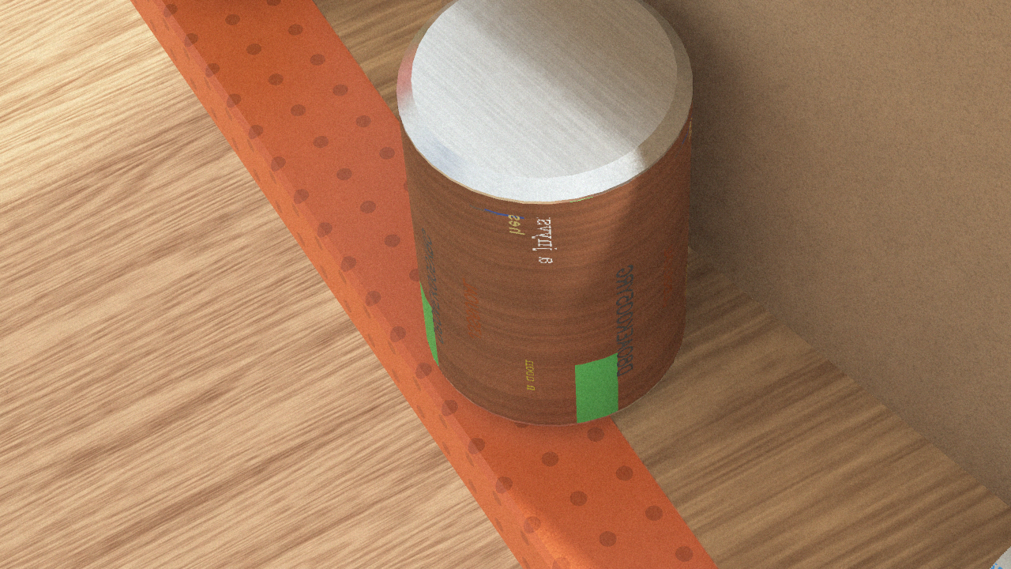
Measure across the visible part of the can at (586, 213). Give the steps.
Actual size ≈ 7.1 cm
Opposite edges: (411, 213), (688, 213)
Size in pixels = 688 − 411 = 277 px
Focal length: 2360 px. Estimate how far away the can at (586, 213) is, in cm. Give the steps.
Depth = focal length × actual size / size in pixels = 2360 × 7.1 / 277 = 60.5 cm
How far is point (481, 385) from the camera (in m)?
0.643
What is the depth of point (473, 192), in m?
0.570
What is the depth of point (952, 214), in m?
0.569
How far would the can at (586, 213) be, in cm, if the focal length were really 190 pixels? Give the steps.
Depth = focal length × actual size / size in pixels = 190 × 7.1 / 277 = 4.9 cm
